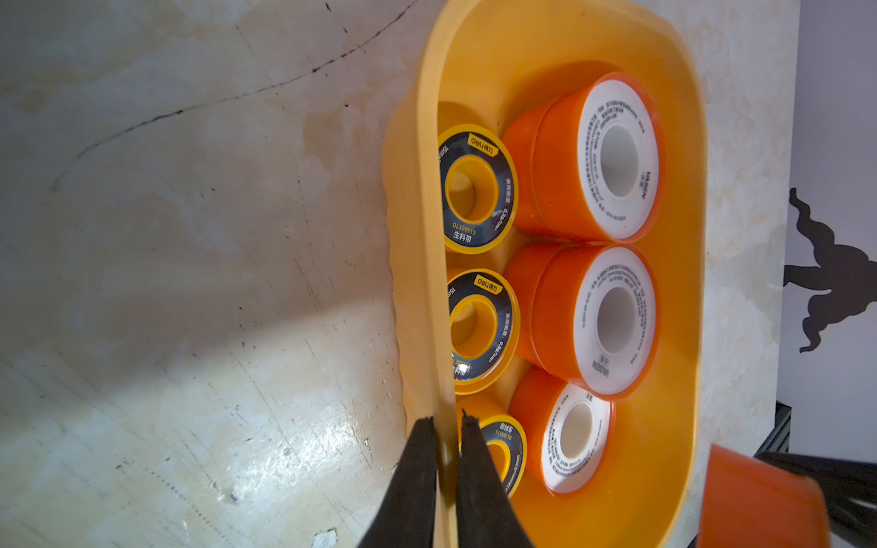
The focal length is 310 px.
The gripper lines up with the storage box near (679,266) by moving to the right.
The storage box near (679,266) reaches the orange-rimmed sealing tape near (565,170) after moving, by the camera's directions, 3.1 inches to the left, 1.5 inches up and 1.5 inches back.
